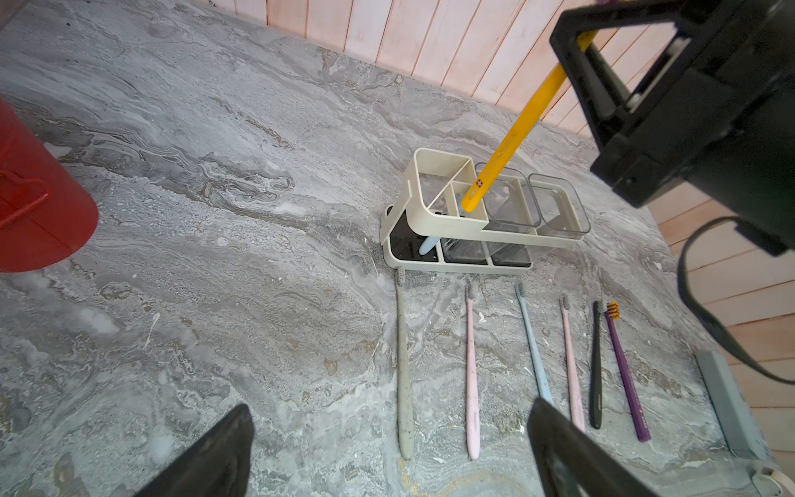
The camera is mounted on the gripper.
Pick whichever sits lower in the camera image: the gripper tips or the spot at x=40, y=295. the gripper tips
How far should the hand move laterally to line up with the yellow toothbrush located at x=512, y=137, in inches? right 3.5
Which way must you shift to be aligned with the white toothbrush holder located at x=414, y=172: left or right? right
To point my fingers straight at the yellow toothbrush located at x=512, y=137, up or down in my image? up
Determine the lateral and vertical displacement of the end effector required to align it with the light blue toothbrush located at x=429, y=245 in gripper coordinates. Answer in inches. right 1.9, down 2.3
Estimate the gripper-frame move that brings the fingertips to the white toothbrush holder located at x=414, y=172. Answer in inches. right 0.9, up 1.2, forward 8.5
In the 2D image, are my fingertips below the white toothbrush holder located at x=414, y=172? yes
